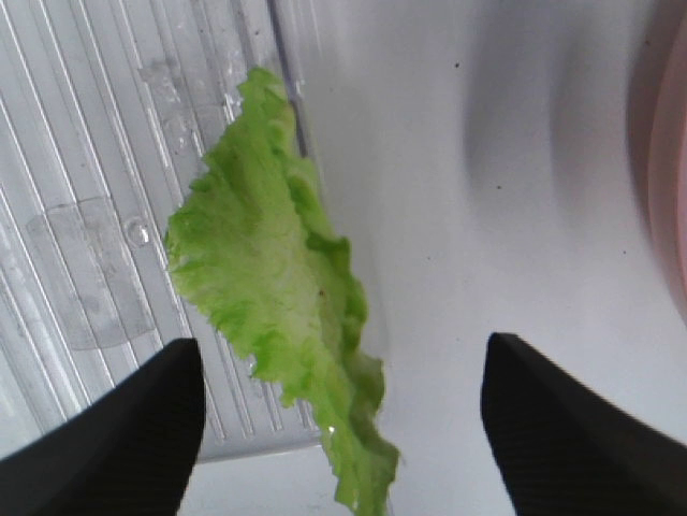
* **sensor-to-point (614, 219) distance:** 16.7 cm
* **point (616, 259) depth (from camera):** 17.2 cm
* **more remote of point (46, 130) and point (239, 377):** Point (239, 377)
* **point (673, 234) distance from viewpoint:** 14.4 cm
* **point (673, 234) → point (395, 278) length:** 7.9 cm
